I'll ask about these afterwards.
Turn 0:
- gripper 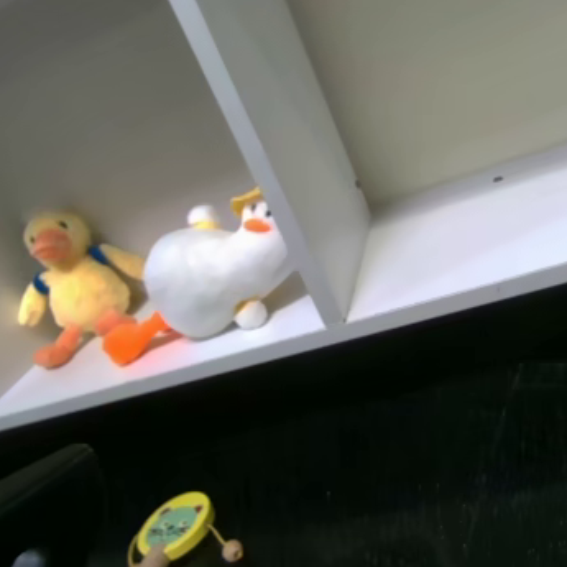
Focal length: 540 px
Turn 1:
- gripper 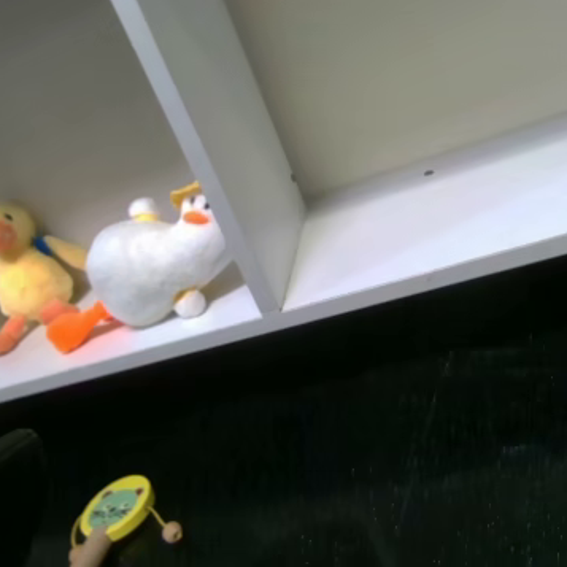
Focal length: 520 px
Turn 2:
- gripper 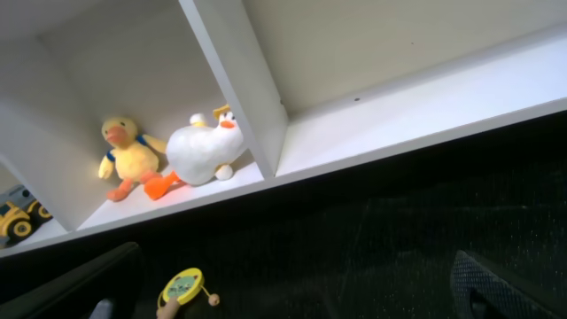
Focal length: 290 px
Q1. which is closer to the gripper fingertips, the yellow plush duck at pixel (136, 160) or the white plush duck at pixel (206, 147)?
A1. the white plush duck

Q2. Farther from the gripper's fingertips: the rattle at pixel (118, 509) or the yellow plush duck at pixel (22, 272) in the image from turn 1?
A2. the yellow plush duck

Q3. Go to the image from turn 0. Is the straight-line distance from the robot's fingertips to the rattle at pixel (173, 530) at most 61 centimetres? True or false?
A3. true

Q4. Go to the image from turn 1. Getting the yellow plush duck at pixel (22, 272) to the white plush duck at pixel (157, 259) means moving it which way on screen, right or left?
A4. right

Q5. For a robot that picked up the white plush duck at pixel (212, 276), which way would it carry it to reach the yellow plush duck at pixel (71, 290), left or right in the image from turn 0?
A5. left

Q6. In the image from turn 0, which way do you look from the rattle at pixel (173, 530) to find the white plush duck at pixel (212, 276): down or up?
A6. up

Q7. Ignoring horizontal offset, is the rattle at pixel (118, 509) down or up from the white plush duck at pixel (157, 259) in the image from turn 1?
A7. down

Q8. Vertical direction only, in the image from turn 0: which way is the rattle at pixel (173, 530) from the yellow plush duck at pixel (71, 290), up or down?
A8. down

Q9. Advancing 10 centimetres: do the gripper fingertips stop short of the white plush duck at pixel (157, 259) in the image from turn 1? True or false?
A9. true

